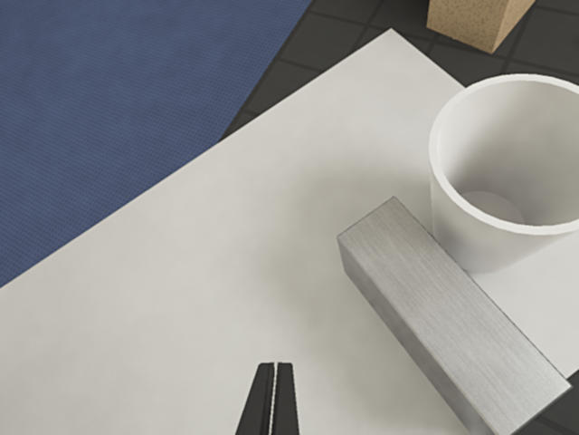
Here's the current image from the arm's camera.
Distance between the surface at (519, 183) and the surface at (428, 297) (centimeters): 9.1 cm
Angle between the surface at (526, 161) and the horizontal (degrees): 82 deg
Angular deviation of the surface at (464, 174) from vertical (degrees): 8 deg
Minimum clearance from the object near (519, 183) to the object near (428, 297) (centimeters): 0.9 cm
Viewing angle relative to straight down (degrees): 26 deg
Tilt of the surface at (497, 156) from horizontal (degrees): 82 deg
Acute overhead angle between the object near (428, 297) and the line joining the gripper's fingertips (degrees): 56 deg
